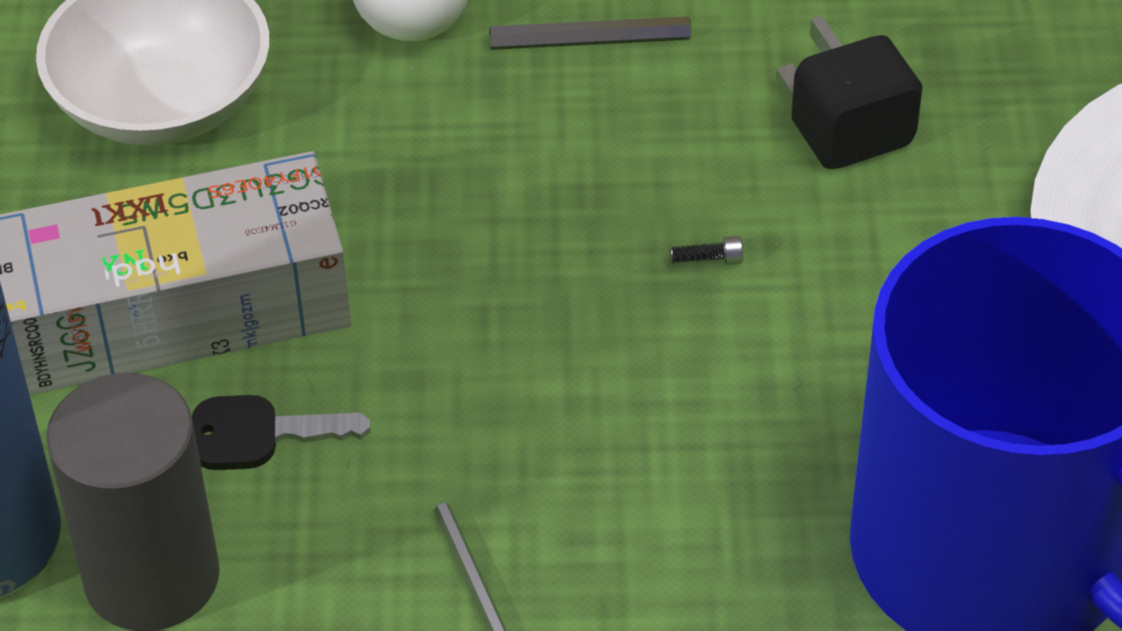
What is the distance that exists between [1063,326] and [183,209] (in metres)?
0.278

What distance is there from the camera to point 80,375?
0.887 meters

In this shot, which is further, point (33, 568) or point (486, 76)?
point (486, 76)

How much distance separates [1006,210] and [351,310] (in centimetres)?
22.1

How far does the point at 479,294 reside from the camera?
0.913 metres

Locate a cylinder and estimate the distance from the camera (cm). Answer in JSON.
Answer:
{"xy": [134, 500], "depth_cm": 78.0}

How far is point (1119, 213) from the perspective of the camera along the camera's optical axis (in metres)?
0.922

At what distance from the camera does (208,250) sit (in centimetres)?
87.6

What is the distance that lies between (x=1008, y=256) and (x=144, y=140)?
0.985 feet

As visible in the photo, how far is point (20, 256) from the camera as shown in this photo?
876mm

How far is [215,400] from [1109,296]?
0.280 meters

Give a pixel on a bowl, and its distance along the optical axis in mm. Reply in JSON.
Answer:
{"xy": [152, 65], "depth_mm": 977}

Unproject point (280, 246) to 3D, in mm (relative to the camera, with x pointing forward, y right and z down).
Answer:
(877, -88, -22)

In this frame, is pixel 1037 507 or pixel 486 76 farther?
pixel 486 76

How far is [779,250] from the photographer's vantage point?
0.923 m

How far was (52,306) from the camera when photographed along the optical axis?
0.862 meters

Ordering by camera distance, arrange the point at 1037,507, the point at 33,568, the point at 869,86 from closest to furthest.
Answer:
1. the point at 1037,507
2. the point at 33,568
3. the point at 869,86

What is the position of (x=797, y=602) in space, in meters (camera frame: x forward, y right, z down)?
(0.834, 0.071, 0.086)

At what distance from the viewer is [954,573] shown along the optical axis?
31.22 inches
